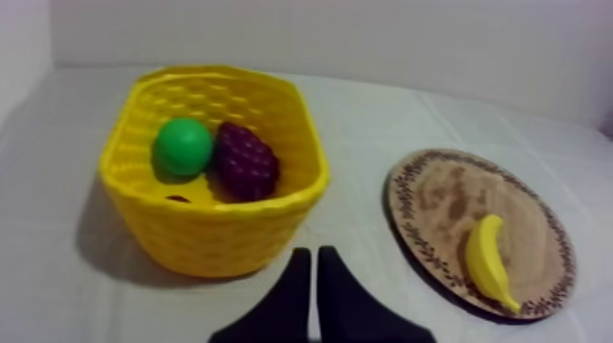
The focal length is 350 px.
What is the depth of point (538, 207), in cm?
44.7
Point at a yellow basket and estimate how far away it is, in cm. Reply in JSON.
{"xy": [214, 232], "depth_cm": 23.6}
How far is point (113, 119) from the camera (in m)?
0.471
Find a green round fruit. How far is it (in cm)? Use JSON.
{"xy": [182, 146], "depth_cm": 35.5}
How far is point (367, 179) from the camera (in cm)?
45.0
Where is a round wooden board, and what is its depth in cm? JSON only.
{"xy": [451, 196], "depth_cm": 43.9}
